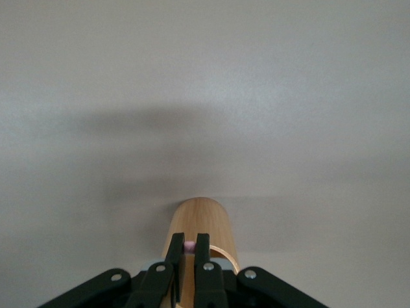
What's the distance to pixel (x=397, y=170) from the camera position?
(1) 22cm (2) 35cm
(2) 35cm
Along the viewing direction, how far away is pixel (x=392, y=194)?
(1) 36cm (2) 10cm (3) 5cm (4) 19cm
(1) 36cm
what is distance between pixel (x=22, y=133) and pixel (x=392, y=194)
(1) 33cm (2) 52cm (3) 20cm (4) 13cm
(2) 52cm
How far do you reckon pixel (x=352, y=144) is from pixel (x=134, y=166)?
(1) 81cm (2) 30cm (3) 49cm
(2) 30cm
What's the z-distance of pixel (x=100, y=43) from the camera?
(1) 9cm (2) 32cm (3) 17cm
(2) 32cm
